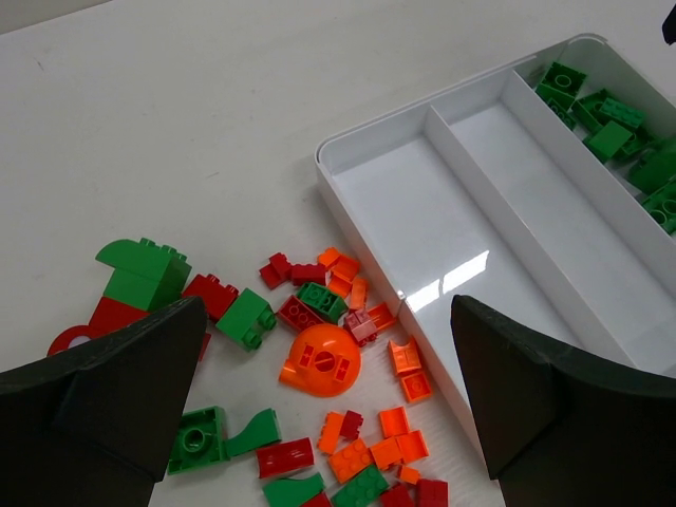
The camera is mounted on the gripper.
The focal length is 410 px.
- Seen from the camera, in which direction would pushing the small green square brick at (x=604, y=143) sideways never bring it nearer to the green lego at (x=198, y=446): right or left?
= right
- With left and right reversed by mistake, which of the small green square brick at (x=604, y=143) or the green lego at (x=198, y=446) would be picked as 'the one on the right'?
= the green lego
